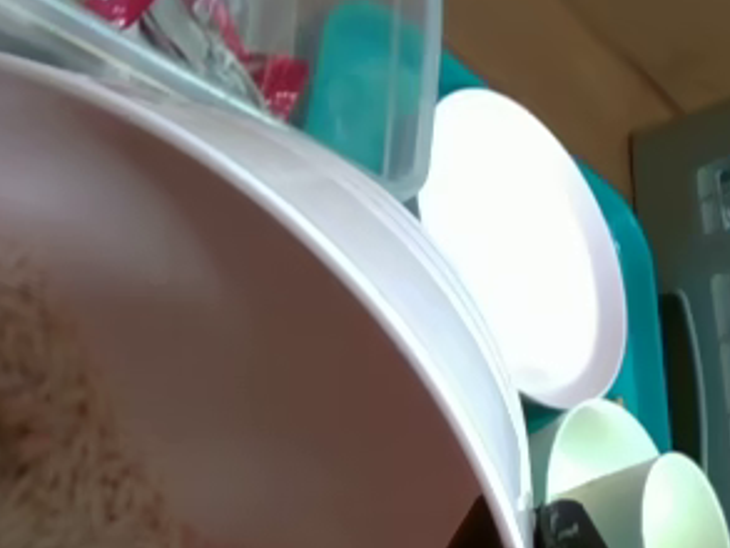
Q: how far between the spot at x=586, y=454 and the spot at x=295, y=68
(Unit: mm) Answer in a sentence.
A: The real-world distance between the spot at x=586, y=454 and the spot at x=295, y=68 is approximately 213 millimeters.
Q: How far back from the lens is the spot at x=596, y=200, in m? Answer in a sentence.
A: The range from the camera to the spot at x=596, y=200 is 0.503 meters.
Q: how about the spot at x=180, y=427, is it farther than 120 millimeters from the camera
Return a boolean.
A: true
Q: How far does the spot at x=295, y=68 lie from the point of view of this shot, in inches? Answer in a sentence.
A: The spot at x=295, y=68 has a depth from the camera of 12.4 inches.
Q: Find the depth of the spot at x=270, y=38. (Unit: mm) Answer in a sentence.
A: Looking through the camera, the spot at x=270, y=38 is about 372 millimeters away.
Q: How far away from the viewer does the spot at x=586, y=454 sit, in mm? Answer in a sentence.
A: The distance from the camera to the spot at x=586, y=454 is 367 millimeters.
